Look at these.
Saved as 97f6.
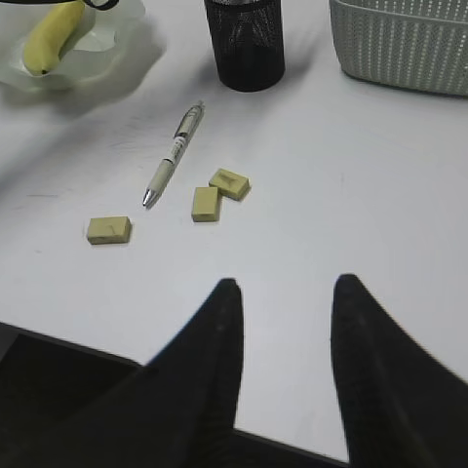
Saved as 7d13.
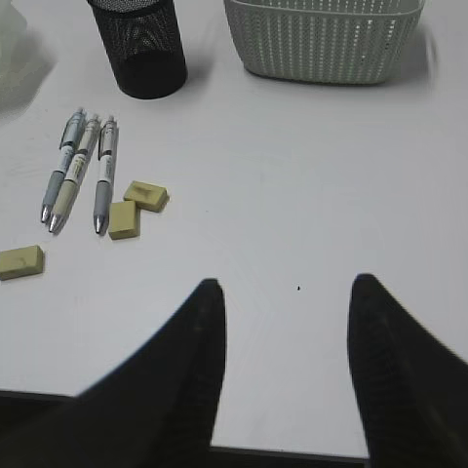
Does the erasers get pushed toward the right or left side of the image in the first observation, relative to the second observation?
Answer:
right
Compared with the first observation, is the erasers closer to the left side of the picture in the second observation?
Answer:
yes
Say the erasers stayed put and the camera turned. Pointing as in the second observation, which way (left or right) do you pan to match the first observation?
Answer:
left
